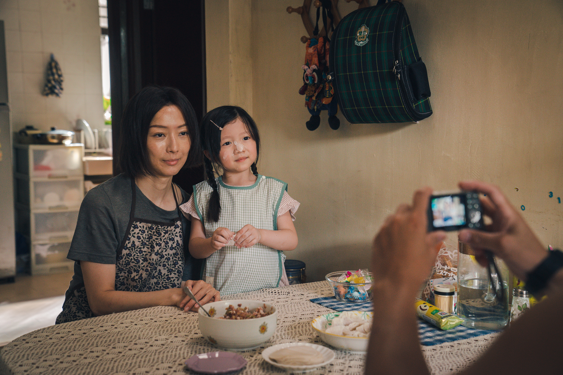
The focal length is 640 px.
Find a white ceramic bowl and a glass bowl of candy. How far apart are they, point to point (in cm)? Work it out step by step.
White ceramic bowl: pixel (237, 327), depth ≈ 142.0 cm
Glass bowl of candy: pixel (351, 285), depth ≈ 181.5 cm
Offset in the image plane ≈ 30.1 cm
Depth offset = 181.5 - 142.0 = 39.5 cm
Distance = sqrt(offset in the image plane^2 + depth offset^2) = sqrt(30.1^2 + 39.5^2) = 49.7 cm
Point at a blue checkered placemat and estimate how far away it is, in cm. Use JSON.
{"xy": [424, 327], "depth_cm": 161.2}
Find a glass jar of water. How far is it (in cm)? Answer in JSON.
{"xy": [482, 292], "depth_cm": 162.6}
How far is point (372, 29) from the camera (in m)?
2.19
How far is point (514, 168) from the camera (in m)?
1.96
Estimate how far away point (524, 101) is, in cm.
192.2
